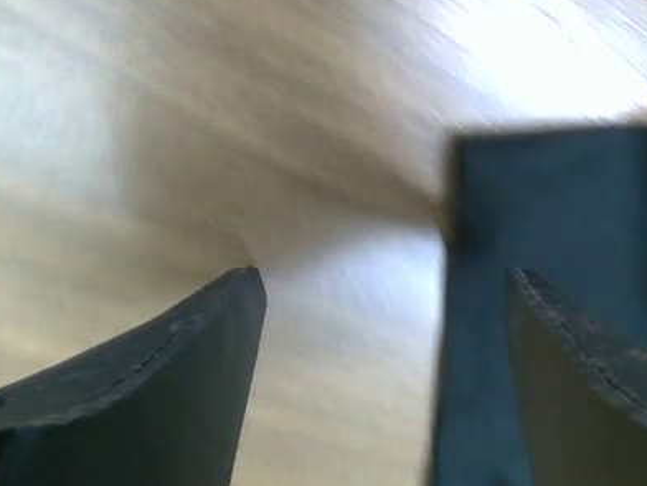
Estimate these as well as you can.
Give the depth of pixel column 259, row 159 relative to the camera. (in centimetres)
It's about 14.6 centimetres away.
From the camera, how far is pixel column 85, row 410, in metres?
Roughly 0.078 metres from the viewpoint.
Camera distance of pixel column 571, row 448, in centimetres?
Its depth is about 9.3 centimetres.
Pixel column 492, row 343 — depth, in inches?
It's roughly 6.9 inches from the lens.
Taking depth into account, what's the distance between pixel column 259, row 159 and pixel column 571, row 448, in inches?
That's roughly 3.5 inches.
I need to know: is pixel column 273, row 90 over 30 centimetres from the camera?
nope
